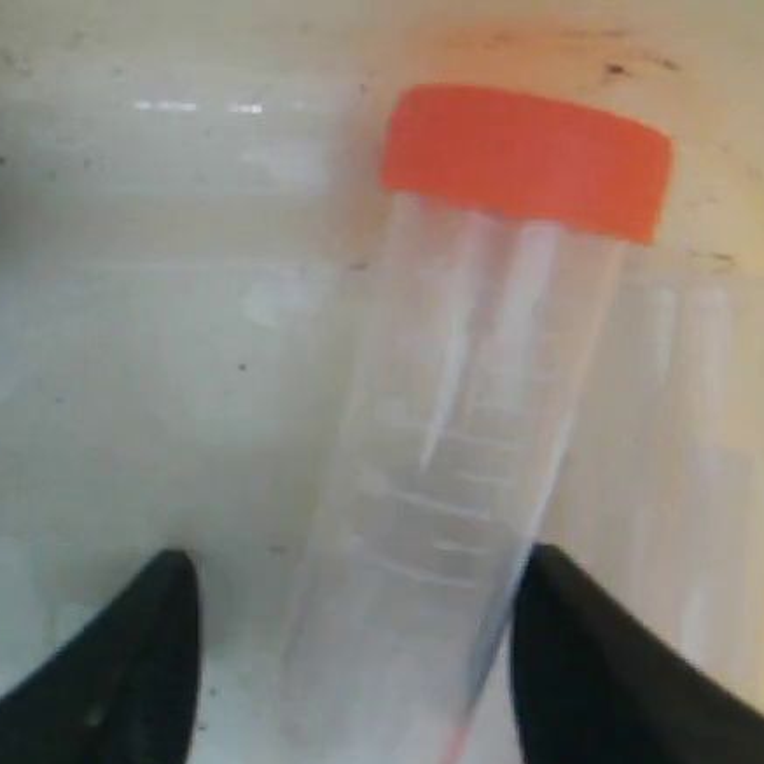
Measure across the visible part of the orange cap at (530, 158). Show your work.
Real span ≈ 3.6 cm
Opposite edges: (389, 130), (667, 186)
Span in the image = √((667 − 389)² + (186 − 130)²) = 284 px
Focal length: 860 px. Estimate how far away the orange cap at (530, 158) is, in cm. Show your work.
Distance from the camera = focal length × real span / span in the image = 860 × 3.6 / 284 = 10.9 cm
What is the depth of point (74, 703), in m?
0.078
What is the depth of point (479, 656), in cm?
12.3
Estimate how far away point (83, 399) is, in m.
0.115
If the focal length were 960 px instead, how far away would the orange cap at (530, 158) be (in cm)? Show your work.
Distance from the camera = focal length × real span / span in the image = 960 × 3.6 / 284 = 12.2 cm
